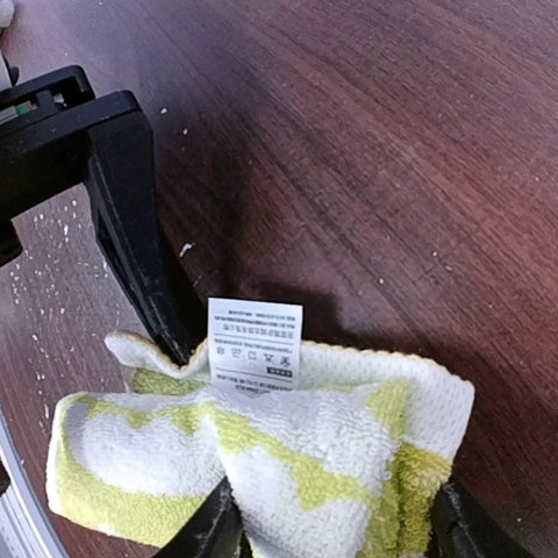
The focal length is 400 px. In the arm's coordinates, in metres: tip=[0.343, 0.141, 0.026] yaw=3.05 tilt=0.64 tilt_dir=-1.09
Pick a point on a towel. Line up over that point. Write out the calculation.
Towel: at (335, 464)
Going straight down, the gripper lands at: (338, 487)
Gap right in the picture ≈ 0.009 m
Gap up in the picture ≈ 0.016 m
Picture right, in the arm's axes = (cos(yaw), sin(yaw)) = (cos(3.05), sin(3.05)) = (-0.996, 0.091)
Picture up, in the arm's axes = (-sin(yaw), cos(yaw)) = (-0.091, -0.996)
Move = gap right × picture right + gap up × picture up = 0.009 × (-0.996, 0.091) + 0.016 × (-0.091, -0.996) = (-0.010, -0.015) m
Target = tip + move = (0.343, 0.141) + (-0.010, -0.015) = (0.333, 0.126) m
Distance to move = √((-0.010)² + (-0.015)²) = 0.018 m
Lined up before moving (within 0.02 m)? 0.018 < 0.02, so yes
